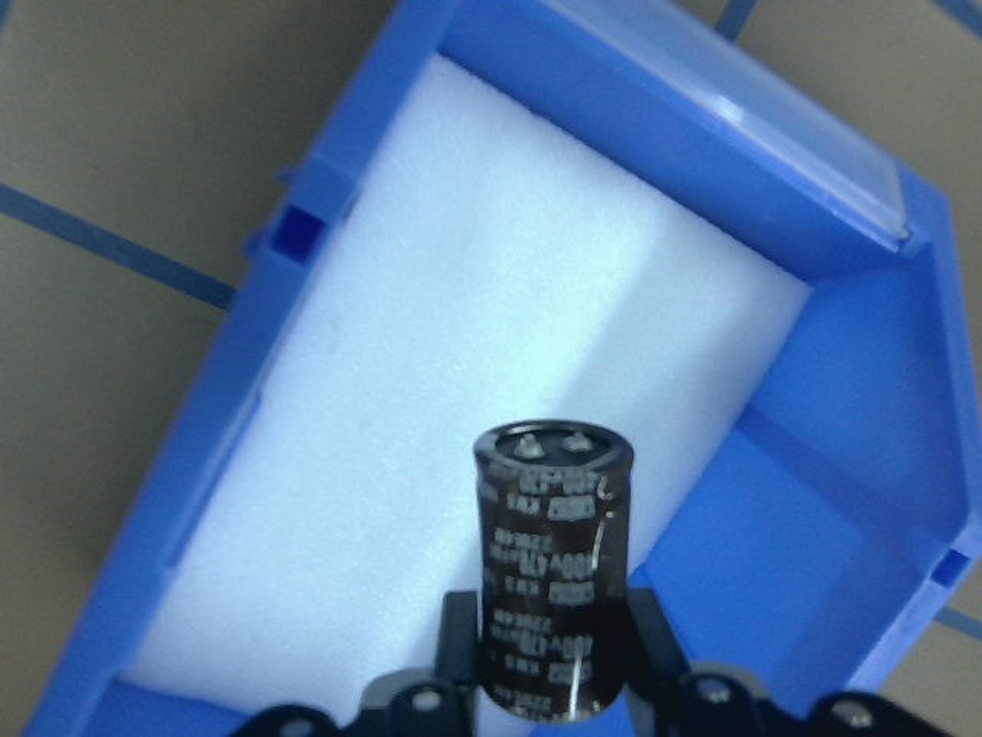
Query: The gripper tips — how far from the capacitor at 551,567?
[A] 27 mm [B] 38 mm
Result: B
